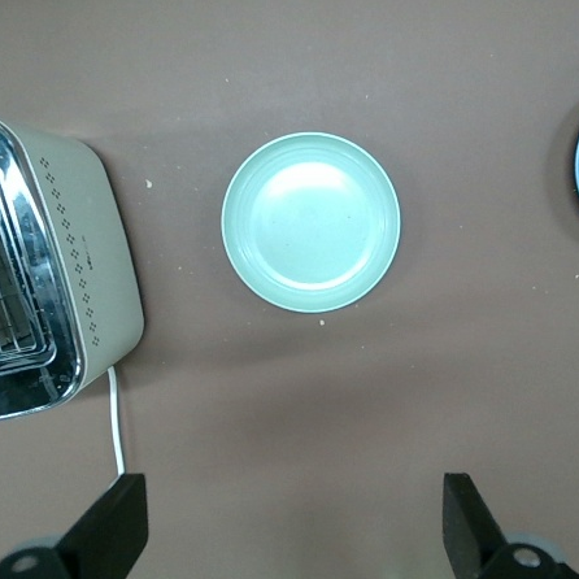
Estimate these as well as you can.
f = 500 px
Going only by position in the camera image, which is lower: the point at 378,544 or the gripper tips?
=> The point at 378,544.
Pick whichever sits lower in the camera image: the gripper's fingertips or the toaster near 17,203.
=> The gripper's fingertips.
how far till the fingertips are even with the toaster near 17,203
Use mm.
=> 238 mm.
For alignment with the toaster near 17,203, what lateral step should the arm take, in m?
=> Left: 0.234 m.
